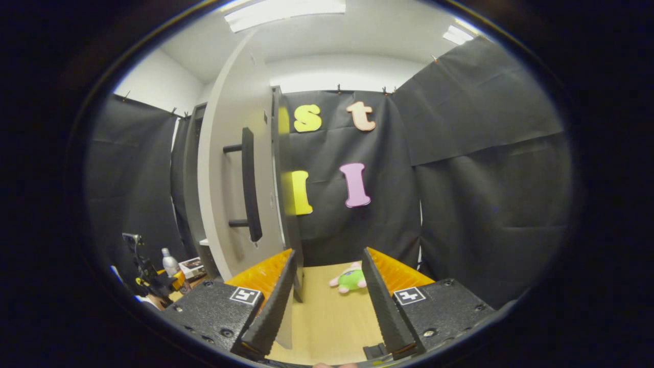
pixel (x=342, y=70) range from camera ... 108 cm.
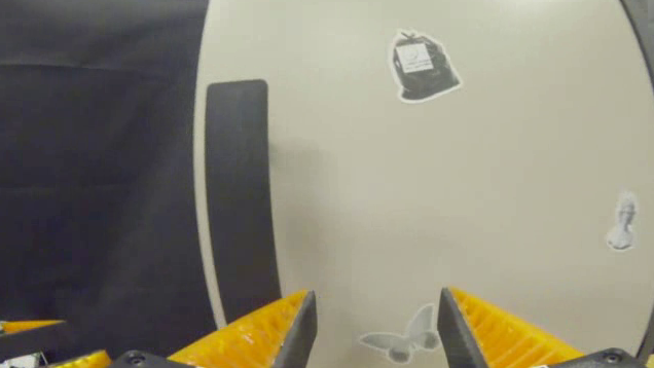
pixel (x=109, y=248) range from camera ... 56 cm.
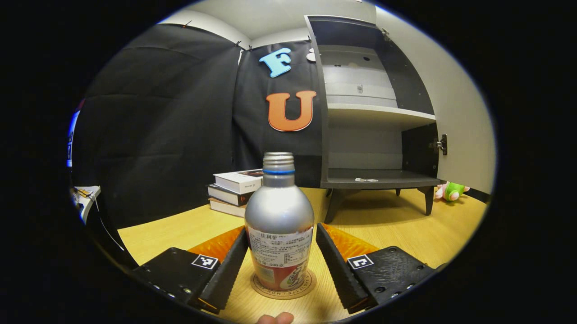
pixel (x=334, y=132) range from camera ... 52 cm.
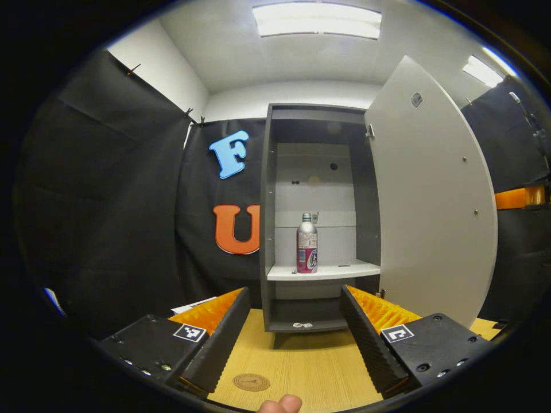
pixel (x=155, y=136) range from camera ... 80 cm.
